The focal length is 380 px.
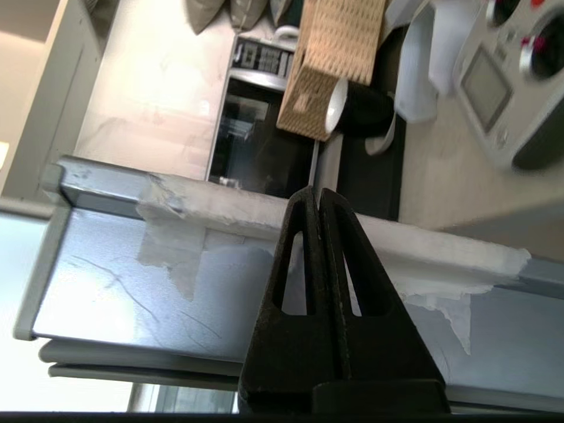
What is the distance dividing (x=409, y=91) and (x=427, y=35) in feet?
0.234

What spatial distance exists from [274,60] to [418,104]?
53.9 centimetres

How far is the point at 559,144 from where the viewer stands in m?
0.298

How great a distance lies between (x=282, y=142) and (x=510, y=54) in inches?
28.94

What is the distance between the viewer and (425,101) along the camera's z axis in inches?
20.34

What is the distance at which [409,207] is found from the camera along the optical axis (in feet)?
1.781

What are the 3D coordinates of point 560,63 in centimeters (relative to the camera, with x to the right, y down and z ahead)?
(20.7, -11.0, 28.0)

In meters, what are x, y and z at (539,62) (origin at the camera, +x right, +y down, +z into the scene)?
(0.202, -0.117, 0.296)

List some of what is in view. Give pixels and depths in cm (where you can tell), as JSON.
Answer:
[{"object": "open fridge door", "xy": [437, 252]}, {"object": "mug", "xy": [361, 109], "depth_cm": 57.6}, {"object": "basket", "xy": [336, 53], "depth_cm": 68.3}]

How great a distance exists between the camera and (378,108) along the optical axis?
0.581 metres

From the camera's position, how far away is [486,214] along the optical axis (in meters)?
0.384

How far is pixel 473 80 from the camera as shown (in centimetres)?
37.8

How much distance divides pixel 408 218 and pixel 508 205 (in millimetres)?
191

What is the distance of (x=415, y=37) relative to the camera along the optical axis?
0.499 meters

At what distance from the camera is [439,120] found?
1.657ft
